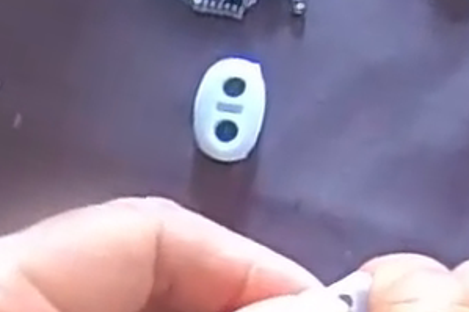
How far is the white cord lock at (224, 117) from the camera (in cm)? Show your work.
Opposite edges: (229, 58), (229, 162)
Real size: about 2.4 cm
Size in the image = 162 - 58 = 104 px
Focal length: about 1030 px
Depth = focal length * real size / size in the image = 1030 * 2.4 / 104 = 23.8 cm
